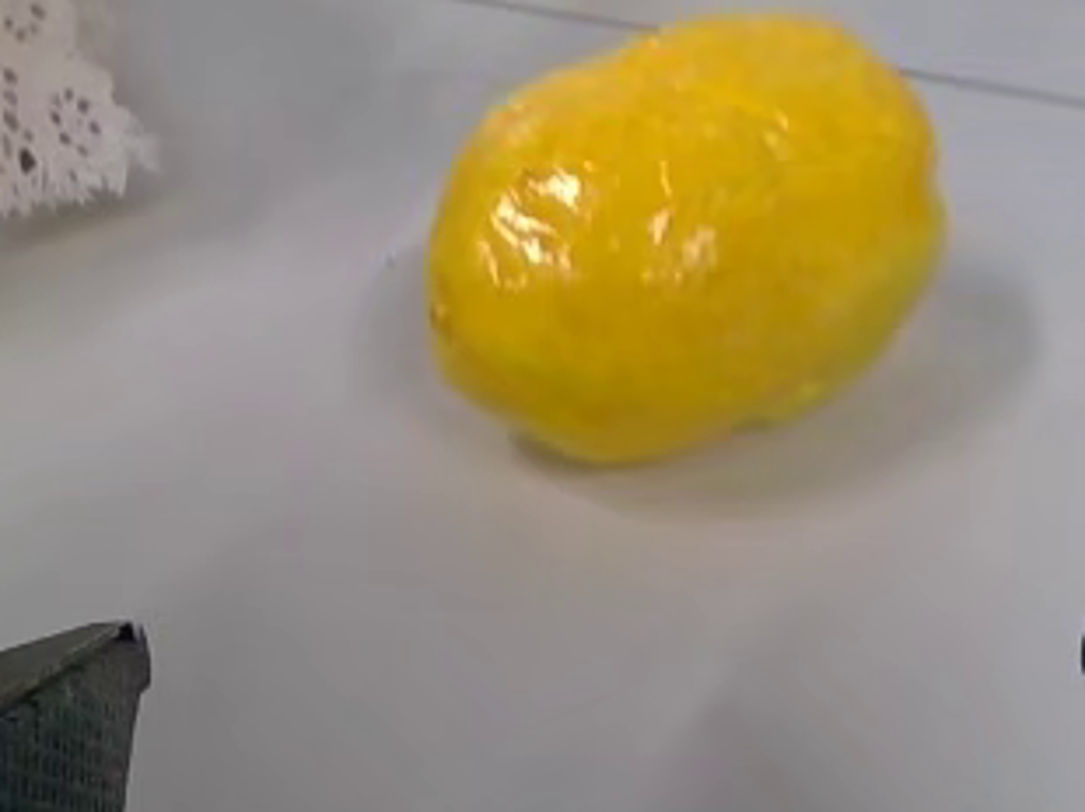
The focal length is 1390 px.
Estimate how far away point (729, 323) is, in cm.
16.6
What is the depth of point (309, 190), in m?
0.249
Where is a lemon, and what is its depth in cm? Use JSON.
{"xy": [691, 225], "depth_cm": 16.4}
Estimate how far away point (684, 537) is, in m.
0.184
